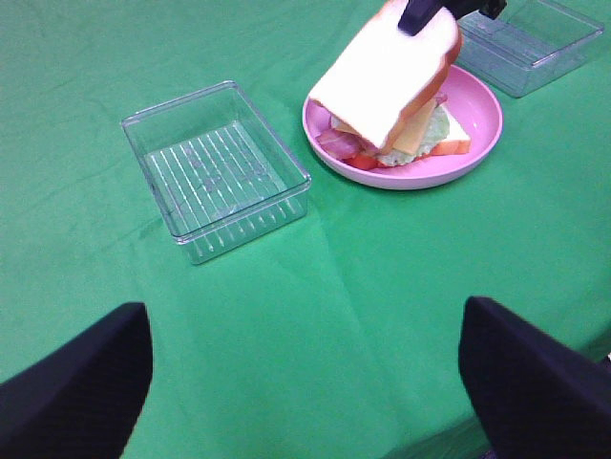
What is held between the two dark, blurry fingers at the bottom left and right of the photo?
Nothing
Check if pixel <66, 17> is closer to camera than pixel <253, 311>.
Nope
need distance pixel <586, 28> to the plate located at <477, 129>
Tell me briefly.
Straight-line distance, pixel <586, 28> to the plate located at <477, 129>: 21.7 cm.
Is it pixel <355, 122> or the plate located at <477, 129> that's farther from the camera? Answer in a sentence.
As for pixel <355, 122> and the plate located at <477, 129>, the farther away is the plate located at <477, 129>.
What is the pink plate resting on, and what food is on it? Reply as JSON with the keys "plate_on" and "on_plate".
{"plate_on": "green surface", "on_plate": "sandwich"}
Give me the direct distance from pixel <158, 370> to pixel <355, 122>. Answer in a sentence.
In the real scene, pixel <158, 370> and pixel <355, 122> are separated by 26.6 cm, point to point.
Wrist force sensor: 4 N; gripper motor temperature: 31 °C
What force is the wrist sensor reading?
4 N
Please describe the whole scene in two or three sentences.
A green surface holds a pink plate with a sandwich, whose top slice of bread is tilted up and has a dark tool at its upper edge. A clear, empty basket sits to the left of the plate, and part of another clear container shows at the top right. Dark, blurry gripper fingers come in at the lower left and right.
